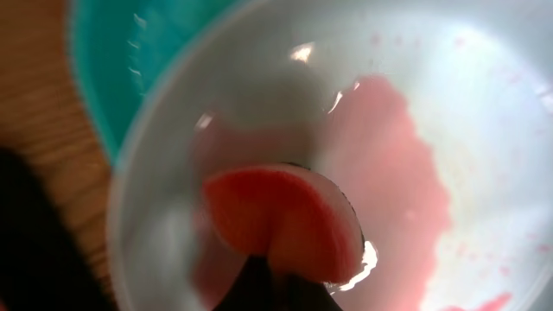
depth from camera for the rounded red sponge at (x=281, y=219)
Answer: 73 mm
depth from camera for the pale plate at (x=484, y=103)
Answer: 103 mm
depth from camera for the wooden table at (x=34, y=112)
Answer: 128 mm
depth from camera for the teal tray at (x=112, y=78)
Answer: 110 mm
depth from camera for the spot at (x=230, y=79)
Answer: 108 mm
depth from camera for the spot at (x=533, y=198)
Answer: 111 mm
